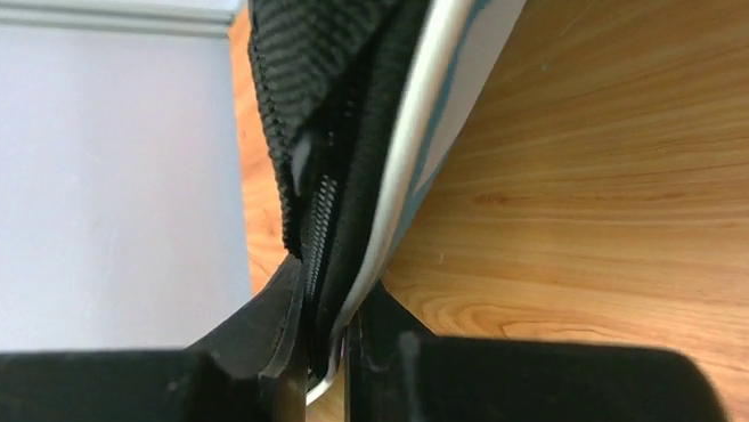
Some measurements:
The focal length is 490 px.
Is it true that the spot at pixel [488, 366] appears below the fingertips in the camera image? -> Yes.
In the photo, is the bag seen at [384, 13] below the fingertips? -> No.
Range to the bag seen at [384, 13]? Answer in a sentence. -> That's 64mm.
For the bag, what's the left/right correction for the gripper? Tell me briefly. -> Best guess: 14mm to the right.
